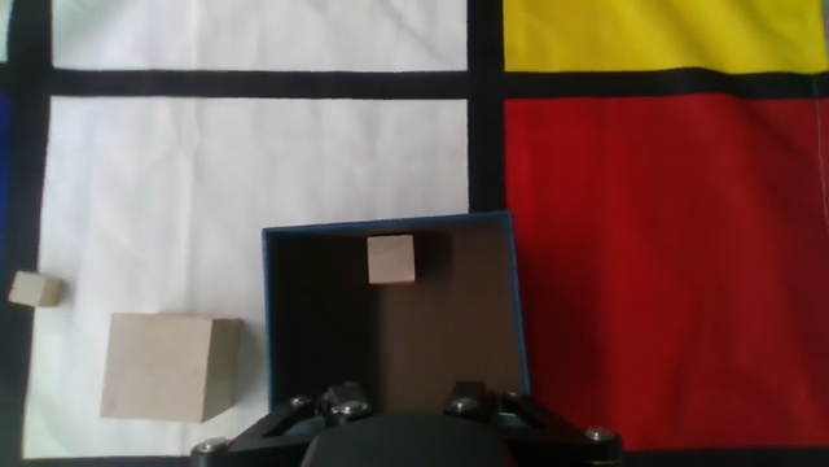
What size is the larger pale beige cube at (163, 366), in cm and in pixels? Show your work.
Real span: about 7.3 cm
Endpoints: (106, 363), (234, 371)
Span in the image = sqrt((234 - 106)^2 + (371 - 363)^2) = 128 px
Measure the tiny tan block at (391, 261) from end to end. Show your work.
Real span: about 3.0 cm
Endpoints: (390, 237), (392, 283)
Span in the image = sqrt((392 - 390)^2 + (283 - 237)^2) = 46 px
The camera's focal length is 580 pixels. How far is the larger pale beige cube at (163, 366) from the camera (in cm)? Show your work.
Distance = focal length * real span / span in the image = 580 * 7.3 / 128 = 33.1 cm
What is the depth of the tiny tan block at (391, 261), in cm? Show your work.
Distance = focal length * real span / span in the image = 580 * 3.0 / 46 = 37.8 cm
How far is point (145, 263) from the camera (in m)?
0.40
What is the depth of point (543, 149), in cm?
41.7
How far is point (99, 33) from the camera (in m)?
0.42
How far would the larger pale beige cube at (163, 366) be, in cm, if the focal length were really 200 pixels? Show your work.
Distance = focal length * real span / span in the image = 200 * 7.3 / 128 = 11.4 cm
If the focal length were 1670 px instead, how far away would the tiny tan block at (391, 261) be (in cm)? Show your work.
Distance = focal length * real span / span in the image = 1670 * 3.0 / 46 = 108.9 cm
